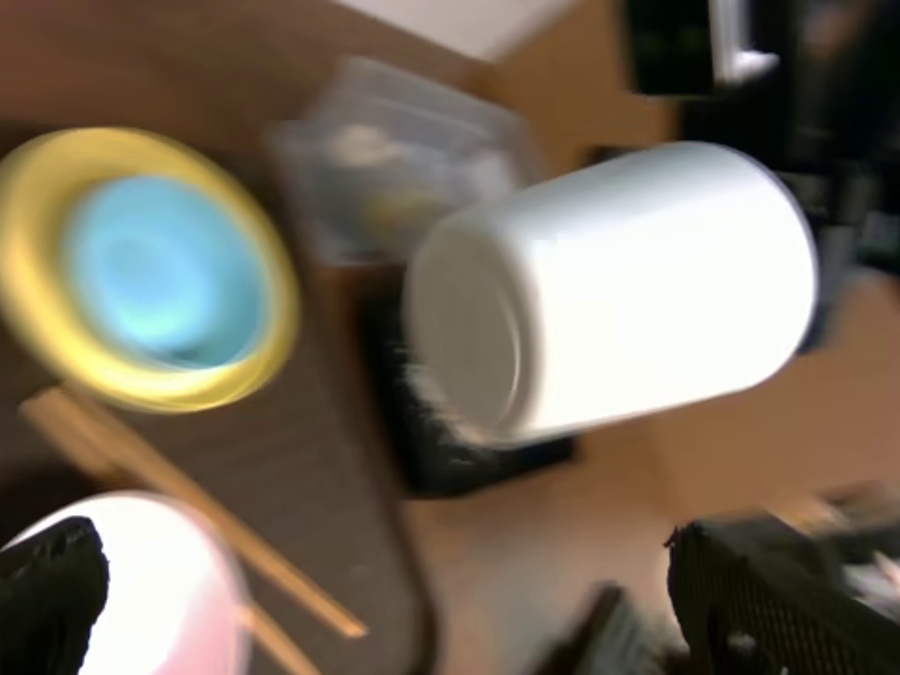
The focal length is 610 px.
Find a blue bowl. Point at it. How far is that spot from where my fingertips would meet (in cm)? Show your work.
Where the fingertips would meet: at (375, 554), depth: about 9.5 cm
Blue bowl: at (162, 261), depth: about 37.1 cm
Ahead = object depth - fingertip depth = 37.1 - 9.5 = 27.6 cm
Right of the fingertips: about -13.3 cm
Down from the fingertips: about -8.1 cm
Total distance = sqrt(ahead^2 + right^2 + down^2) = sqrt(27.6^2 + (-13.3)^2 + (-8.1)^2) = 31.7 cm
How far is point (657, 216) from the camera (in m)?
0.140
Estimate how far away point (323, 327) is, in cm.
48.7
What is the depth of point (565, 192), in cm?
14.7
